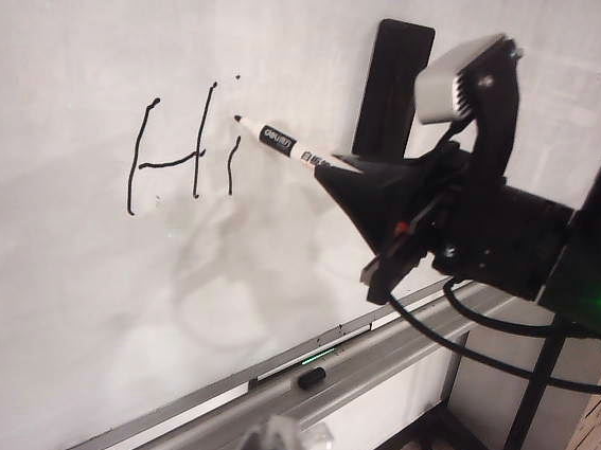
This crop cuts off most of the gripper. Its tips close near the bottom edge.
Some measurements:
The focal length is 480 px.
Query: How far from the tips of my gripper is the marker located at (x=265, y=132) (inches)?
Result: 10.9 inches in a straight line.
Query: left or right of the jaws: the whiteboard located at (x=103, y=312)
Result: Left, I think.
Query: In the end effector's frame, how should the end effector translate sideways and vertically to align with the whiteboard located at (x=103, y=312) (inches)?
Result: It's 5.8 inches left and 5.2 inches down.
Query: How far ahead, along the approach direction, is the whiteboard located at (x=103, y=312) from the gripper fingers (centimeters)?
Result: That'd be 22.9 centimeters.
